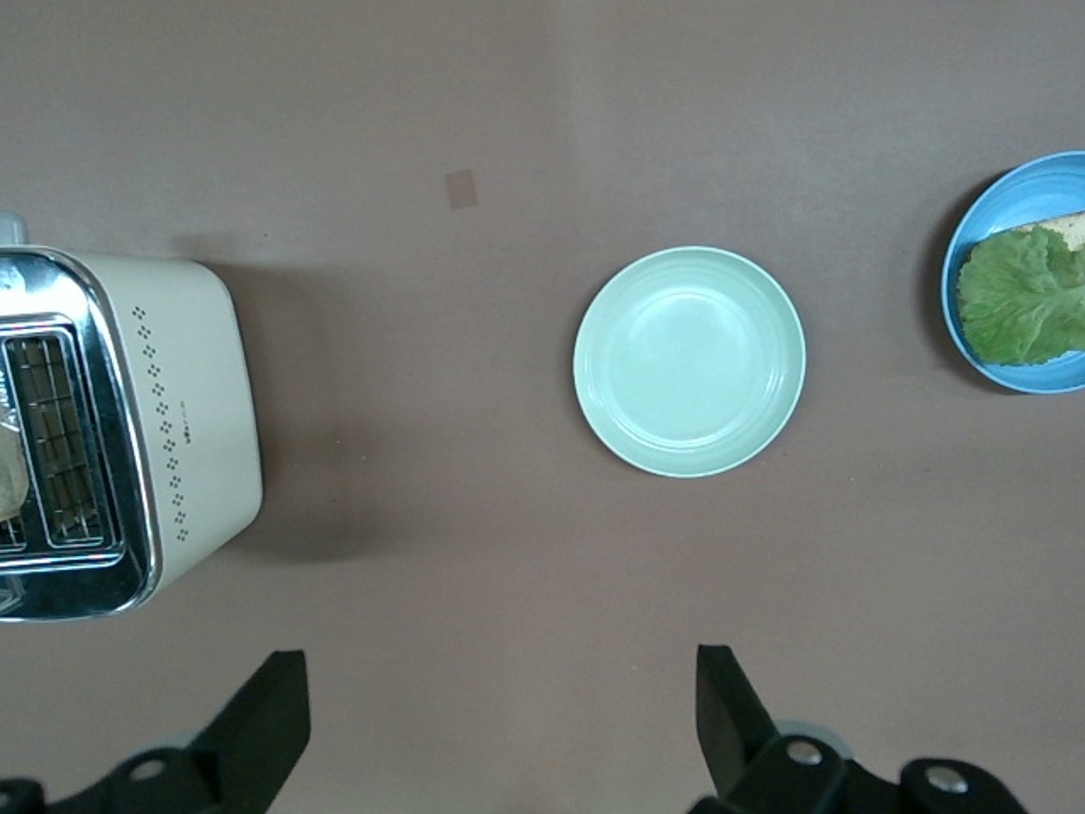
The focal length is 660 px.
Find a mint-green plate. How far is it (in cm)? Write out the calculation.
Location: (690, 346)
Edge pixels: (575, 362), (804, 362)
Span in the image = 804 − 575 = 229 px
True span ≈ 19.8 cm
Depth = focal length × true span ÷ span in the image = 660 × 19.8 ÷ 229 = 57.1 cm
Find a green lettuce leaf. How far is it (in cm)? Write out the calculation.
Location: (1023, 278)
Edge pixels: (1021, 233), (1021, 363)
Span in the image = 363 − 233 = 130 px
True span ≈ 10.8 cm
Depth = focal length × true span ÷ span in the image = 660 × 10.8 ÷ 130 = 54.8 cm
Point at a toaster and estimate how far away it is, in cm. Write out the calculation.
Location: (126, 397)
Edge pixels: (131, 258), (131, 607)
Span in the image = 607 − 258 = 349 px
True span ≈ 24.2 cm
Depth = focal length × true span ÷ span in the image = 660 × 24.2 ÷ 349 = 45.8 cm
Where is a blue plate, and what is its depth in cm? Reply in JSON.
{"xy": [1045, 187], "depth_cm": 54.9}
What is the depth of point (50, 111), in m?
0.55
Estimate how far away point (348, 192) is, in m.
0.56
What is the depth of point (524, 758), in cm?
66.2
